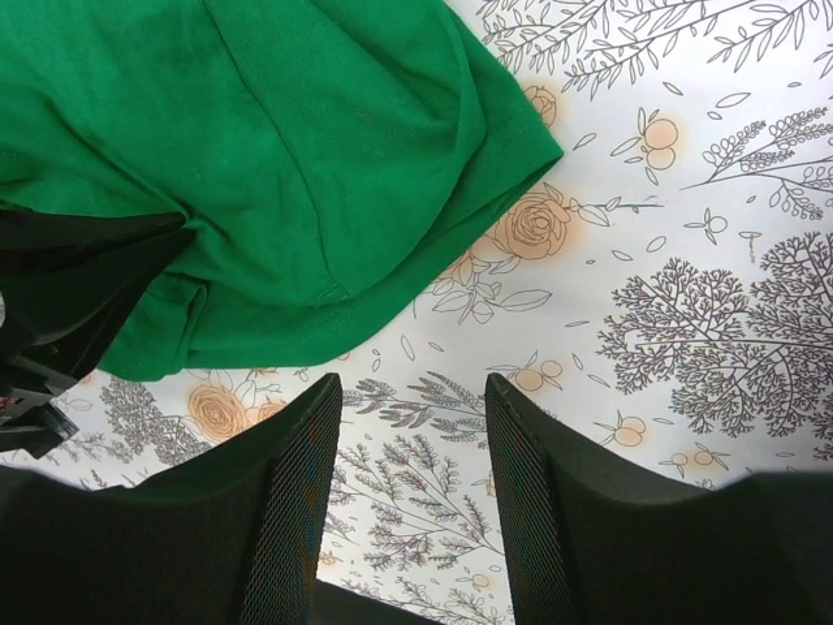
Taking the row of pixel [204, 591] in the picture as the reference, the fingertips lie above it.
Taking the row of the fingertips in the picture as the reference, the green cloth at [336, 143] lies above it.
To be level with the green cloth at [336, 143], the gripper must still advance 91 mm.
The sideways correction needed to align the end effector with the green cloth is 29 mm left.
